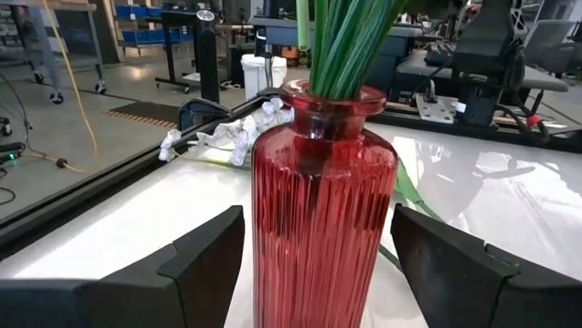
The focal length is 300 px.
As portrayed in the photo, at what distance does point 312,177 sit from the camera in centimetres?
8.4

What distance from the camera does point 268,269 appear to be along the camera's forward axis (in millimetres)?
105

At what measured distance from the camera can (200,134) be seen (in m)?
0.331

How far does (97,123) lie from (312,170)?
10.388 ft

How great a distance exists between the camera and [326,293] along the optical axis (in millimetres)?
102

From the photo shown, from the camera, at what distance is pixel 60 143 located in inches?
89.05

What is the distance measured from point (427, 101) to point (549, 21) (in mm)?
3776

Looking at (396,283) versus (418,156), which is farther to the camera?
(418,156)

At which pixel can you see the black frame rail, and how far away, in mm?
[108,193], 261 mm

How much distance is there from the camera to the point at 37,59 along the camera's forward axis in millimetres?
3520

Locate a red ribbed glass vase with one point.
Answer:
(323, 210)

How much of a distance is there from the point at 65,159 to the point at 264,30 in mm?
1955

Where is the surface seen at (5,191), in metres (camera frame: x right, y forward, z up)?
(-1.653, 1.676, -0.143)

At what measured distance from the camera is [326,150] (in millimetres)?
89

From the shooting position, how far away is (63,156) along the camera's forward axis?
2086mm

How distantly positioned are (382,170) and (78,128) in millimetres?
3113

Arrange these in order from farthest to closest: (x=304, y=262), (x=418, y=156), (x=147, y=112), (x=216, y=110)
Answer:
(x=147, y=112), (x=216, y=110), (x=418, y=156), (x=304, y=262)

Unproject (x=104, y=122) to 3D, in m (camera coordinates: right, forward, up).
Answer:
(-1.751, 2.697, 0.408)

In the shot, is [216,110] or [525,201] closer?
[525,201]

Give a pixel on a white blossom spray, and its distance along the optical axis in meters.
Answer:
(228,136), 0.350 meters
